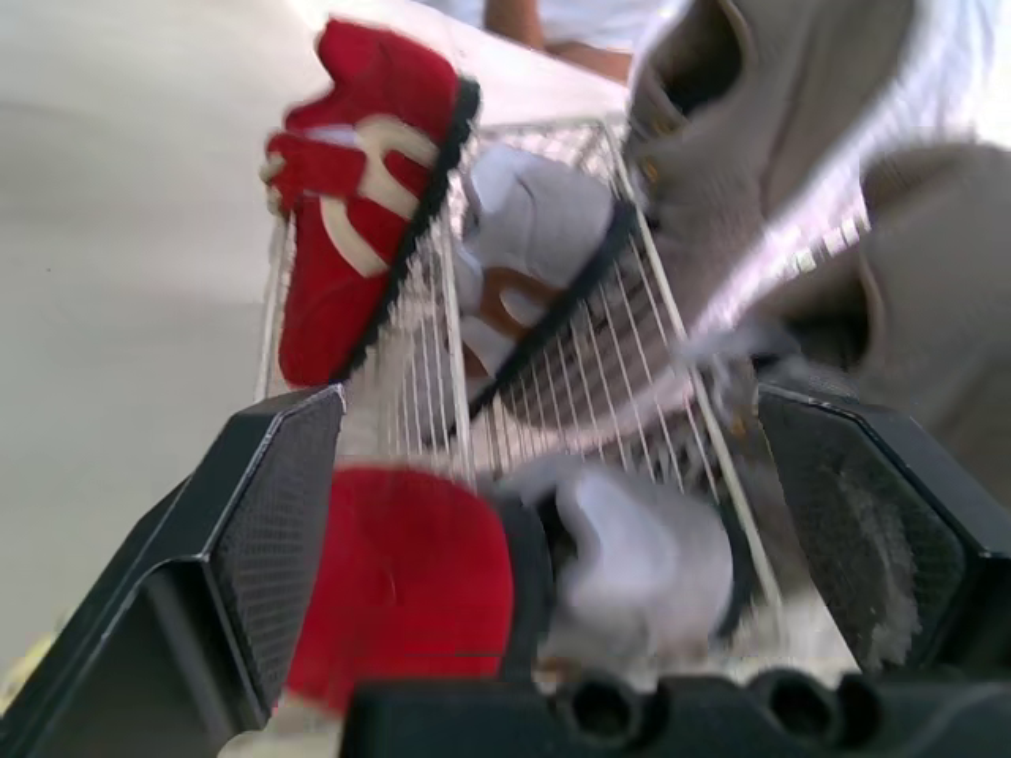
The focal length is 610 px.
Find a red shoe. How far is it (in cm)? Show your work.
Pixel: (364, 157)
Edge pixels: (284, 319), (418, 44)
Span in pixels = √((418 - 284)² + (319 - 44)²) = 306 px
Actual span ≈ 12.4 cm
Depth = focal length · actual span / span in pixels = 610 · 12.4 / 306 = 24.7 cm
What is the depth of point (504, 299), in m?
0.235
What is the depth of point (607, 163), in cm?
30.4
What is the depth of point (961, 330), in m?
0.116
